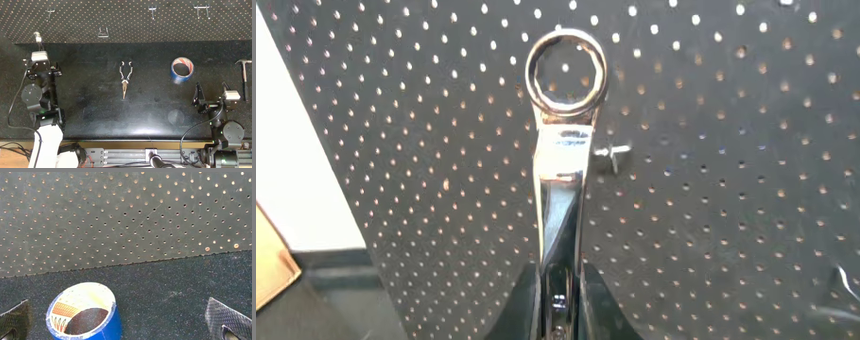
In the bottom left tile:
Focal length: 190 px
distance, fingertips to the blue tape roll at [84, 317]	0.204 meters
